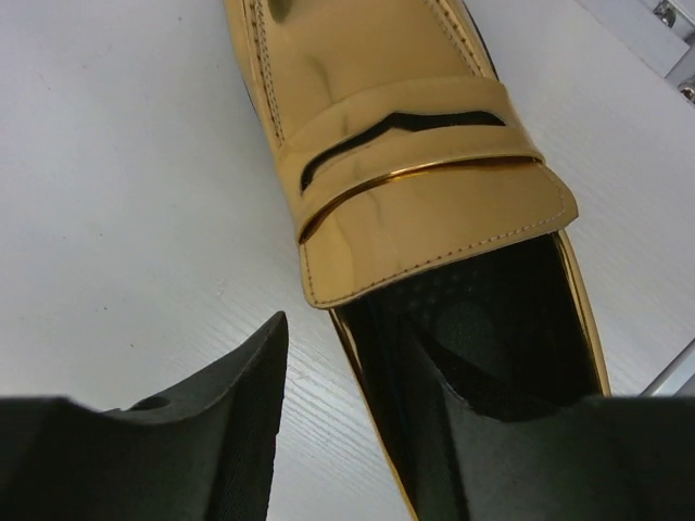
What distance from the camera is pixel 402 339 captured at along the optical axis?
0.125m

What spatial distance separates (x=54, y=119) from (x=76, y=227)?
0.049m

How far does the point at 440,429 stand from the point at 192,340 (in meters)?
0.157

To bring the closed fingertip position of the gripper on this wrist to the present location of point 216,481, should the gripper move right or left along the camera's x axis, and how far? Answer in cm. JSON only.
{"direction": "left", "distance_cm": 1.9}

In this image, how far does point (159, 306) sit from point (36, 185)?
0.258ft

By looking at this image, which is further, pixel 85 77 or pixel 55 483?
pixel 85 77

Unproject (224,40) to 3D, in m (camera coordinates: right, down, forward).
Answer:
(-0.053, -0.097, 0.186)

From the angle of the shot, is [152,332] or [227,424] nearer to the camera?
[227,424]

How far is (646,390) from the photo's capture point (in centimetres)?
21.1

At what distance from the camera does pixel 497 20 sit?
186 mm

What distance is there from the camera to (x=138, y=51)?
0.186m

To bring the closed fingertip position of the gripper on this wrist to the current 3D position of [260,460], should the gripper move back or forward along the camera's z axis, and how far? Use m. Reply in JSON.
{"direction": "back", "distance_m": 0.050}

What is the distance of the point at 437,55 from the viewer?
0.484 ft

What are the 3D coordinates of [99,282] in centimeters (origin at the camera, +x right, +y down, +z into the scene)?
(-11.7, 1.0, 20.1)

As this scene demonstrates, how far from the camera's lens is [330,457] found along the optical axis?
215 mm

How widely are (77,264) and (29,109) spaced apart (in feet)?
0.238

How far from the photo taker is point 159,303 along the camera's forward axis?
7.97 inches

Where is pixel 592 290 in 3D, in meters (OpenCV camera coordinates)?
(0.120, 0.014, 0.205)

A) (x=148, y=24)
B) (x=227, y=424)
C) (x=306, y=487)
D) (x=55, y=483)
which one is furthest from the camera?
(x=306, y=487)

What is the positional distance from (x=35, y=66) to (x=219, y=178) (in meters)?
0.094

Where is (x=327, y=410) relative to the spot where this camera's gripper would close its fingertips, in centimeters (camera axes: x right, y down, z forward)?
(-0.7, 5.4, 6.2)

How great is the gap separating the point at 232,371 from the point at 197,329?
0.401 ft

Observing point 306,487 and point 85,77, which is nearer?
point 85,77

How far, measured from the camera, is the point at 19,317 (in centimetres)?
20.3

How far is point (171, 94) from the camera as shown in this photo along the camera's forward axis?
7.44 inches

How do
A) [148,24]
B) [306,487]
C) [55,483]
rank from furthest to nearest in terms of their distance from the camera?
[306,487] > [148,24] > [55,483]

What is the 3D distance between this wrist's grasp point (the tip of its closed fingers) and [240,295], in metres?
0.072
